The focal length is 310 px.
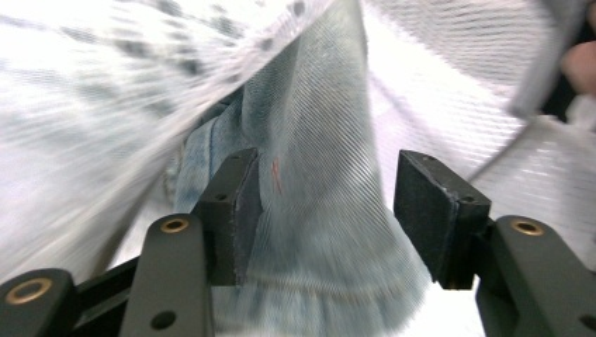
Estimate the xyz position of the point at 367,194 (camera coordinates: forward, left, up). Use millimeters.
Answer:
(116, -26, -10)

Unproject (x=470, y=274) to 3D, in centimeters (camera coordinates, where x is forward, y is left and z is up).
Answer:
(7.9, -4.5, -2.7)

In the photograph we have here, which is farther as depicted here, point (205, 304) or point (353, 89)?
point (353, 89)

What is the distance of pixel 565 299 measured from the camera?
0.171ft

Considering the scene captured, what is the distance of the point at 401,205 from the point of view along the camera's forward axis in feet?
0.351

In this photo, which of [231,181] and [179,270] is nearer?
[179,270]

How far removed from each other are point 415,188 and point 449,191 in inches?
0.63

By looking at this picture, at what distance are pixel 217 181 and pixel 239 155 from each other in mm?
19

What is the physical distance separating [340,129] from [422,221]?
1.78 inches

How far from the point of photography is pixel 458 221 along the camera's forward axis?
7.5 centimetres

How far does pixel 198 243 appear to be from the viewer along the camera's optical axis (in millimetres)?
65

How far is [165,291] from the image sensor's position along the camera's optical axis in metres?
0.054

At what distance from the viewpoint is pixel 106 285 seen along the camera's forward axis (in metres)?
0.064

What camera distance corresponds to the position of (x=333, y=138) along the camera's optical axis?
11.8 centimetres

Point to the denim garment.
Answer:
(316, 232)

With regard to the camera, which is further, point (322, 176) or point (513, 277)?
point (322, 176)

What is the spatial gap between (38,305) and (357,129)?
10.0 centimetres

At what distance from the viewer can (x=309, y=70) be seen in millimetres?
122
